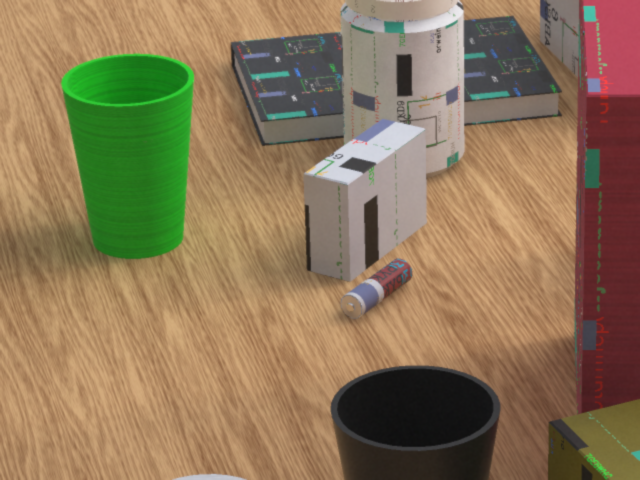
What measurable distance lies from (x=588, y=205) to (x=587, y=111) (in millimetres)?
46

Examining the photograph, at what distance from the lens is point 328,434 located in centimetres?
135.4

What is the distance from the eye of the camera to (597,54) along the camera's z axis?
48.84 inches

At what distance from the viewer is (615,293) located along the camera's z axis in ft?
4.08

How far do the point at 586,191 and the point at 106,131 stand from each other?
0.36 meters

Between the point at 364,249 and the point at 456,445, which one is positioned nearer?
the point at 456,445

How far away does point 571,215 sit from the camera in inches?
61.61

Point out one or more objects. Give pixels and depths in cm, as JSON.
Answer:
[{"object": "battery", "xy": [376, 288], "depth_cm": 146.5}]

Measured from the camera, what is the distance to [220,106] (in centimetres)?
171.8

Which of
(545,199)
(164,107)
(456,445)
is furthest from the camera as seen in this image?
(545,199)

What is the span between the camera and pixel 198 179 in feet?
5.32

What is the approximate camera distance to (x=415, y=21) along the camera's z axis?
1.57 metres

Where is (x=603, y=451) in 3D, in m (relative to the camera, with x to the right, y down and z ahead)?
(0.124, 0.092, 1.192)

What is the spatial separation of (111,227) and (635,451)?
0.43m

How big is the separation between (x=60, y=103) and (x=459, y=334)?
0.40 m

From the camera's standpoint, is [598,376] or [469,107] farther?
[469,107]

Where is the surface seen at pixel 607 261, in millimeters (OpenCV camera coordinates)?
(130, 10, 1236)

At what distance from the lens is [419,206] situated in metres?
1.55
